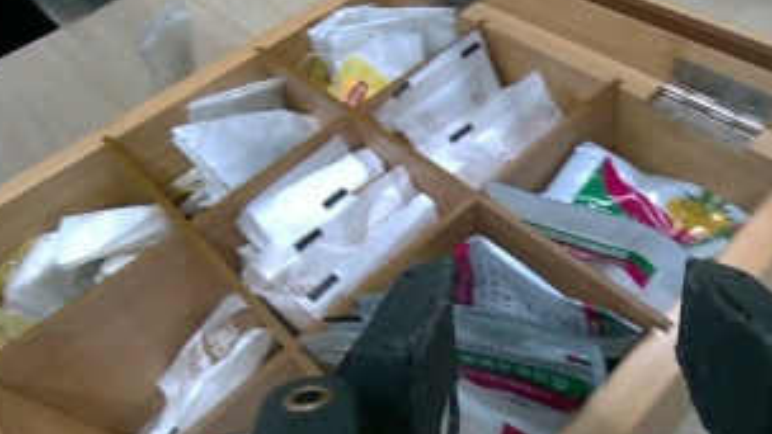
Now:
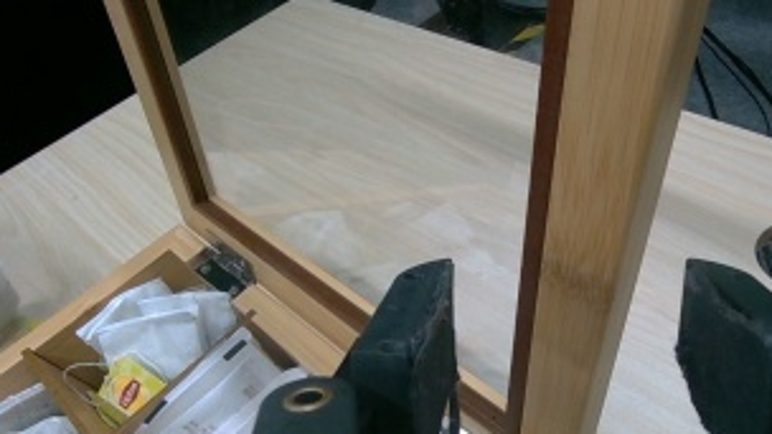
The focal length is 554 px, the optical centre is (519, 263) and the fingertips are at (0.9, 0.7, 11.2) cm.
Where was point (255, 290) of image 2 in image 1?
[482, 6]
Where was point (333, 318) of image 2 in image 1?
[590, 6]
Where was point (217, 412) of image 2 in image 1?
[446, 112]
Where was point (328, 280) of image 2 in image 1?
out of view
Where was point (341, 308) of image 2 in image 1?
out of view
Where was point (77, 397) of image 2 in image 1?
[313, 86]
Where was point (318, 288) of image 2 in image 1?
out of view
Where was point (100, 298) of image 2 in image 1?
[322, 12]
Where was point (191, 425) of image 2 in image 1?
[424, 115]
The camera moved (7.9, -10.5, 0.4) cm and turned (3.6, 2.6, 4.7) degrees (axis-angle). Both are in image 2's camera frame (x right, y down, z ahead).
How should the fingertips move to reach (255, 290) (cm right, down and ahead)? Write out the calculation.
Match in image 1: (482, 6)
Lens distortion: small
With the camera's turn undone = (482, 6) rotated by (-3.6, -2.6, -4.7) degrees = (439, 51)
Parallax in y = 51 − 290 = -239 px
Pixels from centre = 51 − 263 = -212 px
Depth = (focal length × move down − pixels from centre × move ahead) ÷ parallax = (554 × (-10.5) − (-212) × 0.4) ÷ (-239) = (-5817 − (-84.8)) ÷ (-239) = -5732.2 ÷ (-239) = 24.0 cm
Right of the camera = (x − centre x) × depth ÷ focal length = (255 − 519) × 24.0 ÷ 554 = -11.4 cm
Down from the camera = (y − centre y) × depth ÷ focal length = (290 − 263) × 24.0 ÷ 554 = 1.2 cm
From the fingertips = (right, down, depth) − fingertips = (-11.4, 1.2, 24.0) − (0.9, 0.7, 11.2) = (-12.3, 0.5, 12.8) cm
Between the fingers? no
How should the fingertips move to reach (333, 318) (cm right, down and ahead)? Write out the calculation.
Match in image 1: (590, 6)
Lens distortion: small
With the camera's turn undone = (590, 6) rotated by (-3.6, -2.6, -4.7) degrees = (544, 44)
Parallax in y = 44 − 318 = -274 px
Pixels from centre = 44 − 263 = -219 px
Depth = (focal length × move down − pixels from centre × move ahead) ÷ parallax = (554 × (-10.5) − (-219) × 0.4) ÷ (-274) = (-5817 − (-87.6)) ÷ (-274) = -5729.4 ÷ (-274) = 20.9 cm
Right of the camera = (x − centre x) × depth ÷ focal length = (333 − 519) × 20.9 ÷ 554 = -7.0 cm
Down from the camera = (y − centre y) × depth ÷ focal length = (318 − 263) × 20.9 ÷ 554 = 2.1 cm
From the fingertips = (right, down, depth) − fingertips = (-7.0, 2.1, 20.9) − (0.9, 0.7, 11.2) = (-7.9, 1.4, 9.7) cm
Between the fingers? no
